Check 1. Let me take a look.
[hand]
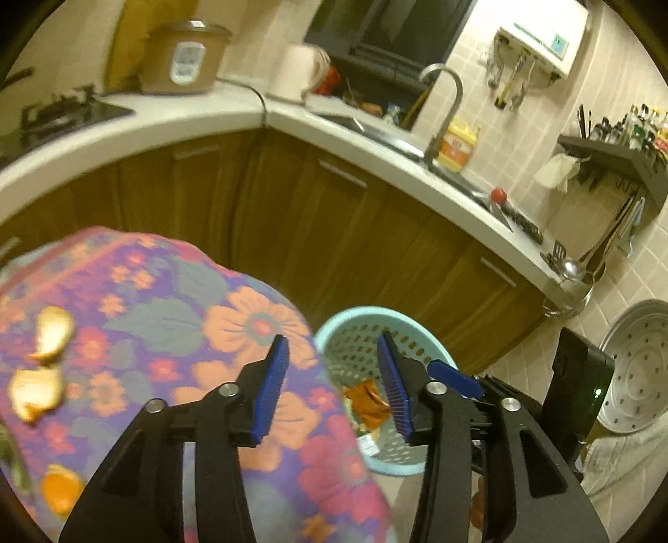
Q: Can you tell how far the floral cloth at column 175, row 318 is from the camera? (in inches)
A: 8.8
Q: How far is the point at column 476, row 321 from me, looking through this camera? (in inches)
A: 27.9
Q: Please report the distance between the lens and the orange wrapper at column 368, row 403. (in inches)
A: 16.3
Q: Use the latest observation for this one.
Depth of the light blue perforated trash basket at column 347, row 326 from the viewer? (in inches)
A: 15.7
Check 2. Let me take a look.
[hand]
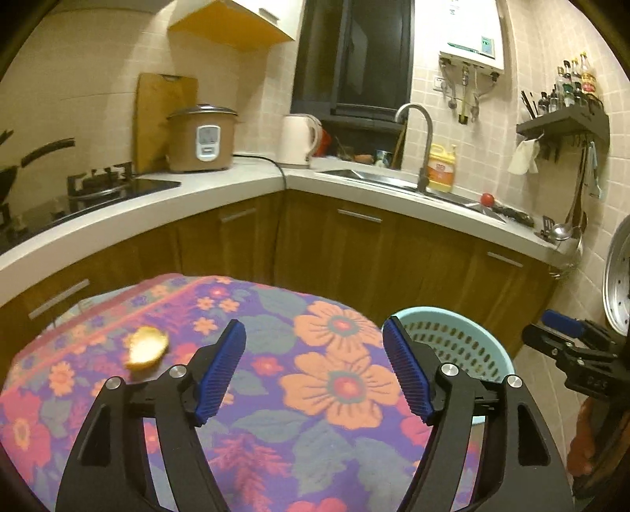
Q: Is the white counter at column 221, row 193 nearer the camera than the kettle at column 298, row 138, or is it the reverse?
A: white counter
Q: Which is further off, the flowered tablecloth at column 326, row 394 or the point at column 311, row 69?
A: point at column 311, row 69
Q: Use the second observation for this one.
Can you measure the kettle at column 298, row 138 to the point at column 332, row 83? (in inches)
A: 25.3
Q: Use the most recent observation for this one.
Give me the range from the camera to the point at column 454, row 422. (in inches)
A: 1.9
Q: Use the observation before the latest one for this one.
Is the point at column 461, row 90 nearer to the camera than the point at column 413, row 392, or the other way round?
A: point at column 413, row 392
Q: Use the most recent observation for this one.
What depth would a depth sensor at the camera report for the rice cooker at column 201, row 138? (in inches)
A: 25.8
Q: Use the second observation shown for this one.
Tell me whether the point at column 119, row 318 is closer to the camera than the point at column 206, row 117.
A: yes
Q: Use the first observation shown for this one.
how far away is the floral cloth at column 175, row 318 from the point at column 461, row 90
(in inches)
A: 41.0
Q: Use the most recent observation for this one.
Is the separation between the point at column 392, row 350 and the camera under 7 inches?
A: yes
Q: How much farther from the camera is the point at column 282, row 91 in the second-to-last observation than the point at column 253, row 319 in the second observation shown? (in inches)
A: 16.1
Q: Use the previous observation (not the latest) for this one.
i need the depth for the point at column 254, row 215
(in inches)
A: 31.4
